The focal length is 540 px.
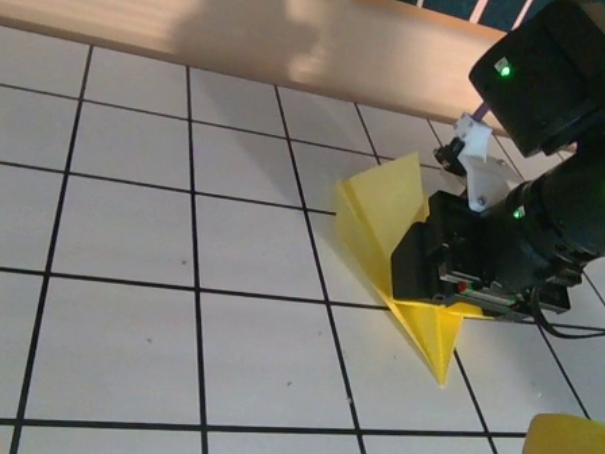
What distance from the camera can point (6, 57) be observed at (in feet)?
1.54

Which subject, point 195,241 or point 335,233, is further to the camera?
point 335,233

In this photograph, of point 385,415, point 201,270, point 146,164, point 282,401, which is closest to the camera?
point 282,401

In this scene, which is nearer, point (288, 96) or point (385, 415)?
point (385, 415)

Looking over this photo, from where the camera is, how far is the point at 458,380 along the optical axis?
1.304 ft

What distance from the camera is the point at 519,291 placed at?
1.152 ft

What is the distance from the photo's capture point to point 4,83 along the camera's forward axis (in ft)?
1.45

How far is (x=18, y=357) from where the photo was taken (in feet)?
0.94

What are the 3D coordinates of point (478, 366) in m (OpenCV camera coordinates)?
(0.133, 0.106, 0.414)

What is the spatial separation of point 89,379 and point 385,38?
19.40 inches

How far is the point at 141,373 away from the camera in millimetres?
307

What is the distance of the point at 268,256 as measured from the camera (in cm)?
41.4

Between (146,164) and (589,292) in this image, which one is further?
(589,292)

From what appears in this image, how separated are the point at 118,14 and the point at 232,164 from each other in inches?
8.46

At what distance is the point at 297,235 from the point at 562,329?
24.8cm

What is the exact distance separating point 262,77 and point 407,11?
173 mm

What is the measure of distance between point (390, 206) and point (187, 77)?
0.26 metres

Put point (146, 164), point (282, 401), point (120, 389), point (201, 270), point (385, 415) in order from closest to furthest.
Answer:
point (120, 389) < point (282, 401) < point (385, 415) < point (201, 270) < point (146, 164)

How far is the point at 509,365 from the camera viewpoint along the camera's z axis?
428mm

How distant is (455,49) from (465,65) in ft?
0.09

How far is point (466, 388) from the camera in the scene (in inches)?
15.51

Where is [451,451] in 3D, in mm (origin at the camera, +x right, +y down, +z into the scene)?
(97, 147, 352)

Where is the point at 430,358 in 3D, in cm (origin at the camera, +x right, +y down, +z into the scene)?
(9.2, 9.6, 39.6)
